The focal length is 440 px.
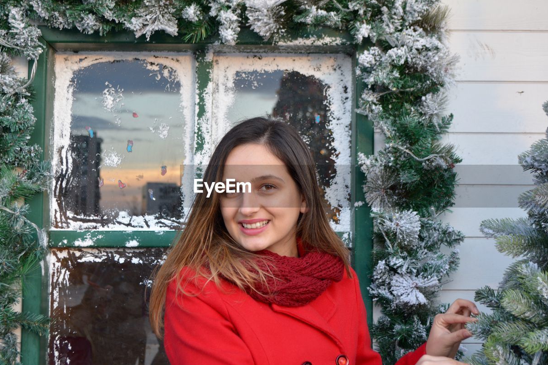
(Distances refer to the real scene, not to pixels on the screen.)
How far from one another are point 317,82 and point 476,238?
3.35 feet

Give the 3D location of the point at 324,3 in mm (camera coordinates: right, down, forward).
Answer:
(214, -766, 1909)

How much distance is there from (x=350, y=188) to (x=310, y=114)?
0.40m

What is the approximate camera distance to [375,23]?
191 centimetres

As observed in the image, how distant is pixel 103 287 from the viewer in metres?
2.04

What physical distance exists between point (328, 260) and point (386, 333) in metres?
0.61

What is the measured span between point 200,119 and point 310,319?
109 cm

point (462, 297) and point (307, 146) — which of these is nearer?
point (307, 146)

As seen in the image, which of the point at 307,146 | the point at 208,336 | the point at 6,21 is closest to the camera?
the point at 208,336

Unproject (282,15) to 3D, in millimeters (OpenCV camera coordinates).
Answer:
(35, -720, 1918)

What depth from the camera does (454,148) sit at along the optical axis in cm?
202

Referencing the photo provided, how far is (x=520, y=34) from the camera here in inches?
80.9

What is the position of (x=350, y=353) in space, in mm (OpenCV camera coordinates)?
(247, 558, 1441)

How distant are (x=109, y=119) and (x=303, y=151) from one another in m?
1.05

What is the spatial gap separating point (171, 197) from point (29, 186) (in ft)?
1.96

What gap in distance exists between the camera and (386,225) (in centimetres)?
186

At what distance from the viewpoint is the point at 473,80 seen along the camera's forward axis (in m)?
2.04

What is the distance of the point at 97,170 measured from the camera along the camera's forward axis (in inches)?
81.8

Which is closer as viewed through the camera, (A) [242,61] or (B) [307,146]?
(B) [307,146]

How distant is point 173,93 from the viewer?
2.10 m

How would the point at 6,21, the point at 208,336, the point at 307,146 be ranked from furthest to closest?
the point at 6,21 → the point at 307,146 → the point at 208,336

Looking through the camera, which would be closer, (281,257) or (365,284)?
(281,257)

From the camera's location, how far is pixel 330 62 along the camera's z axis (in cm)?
210
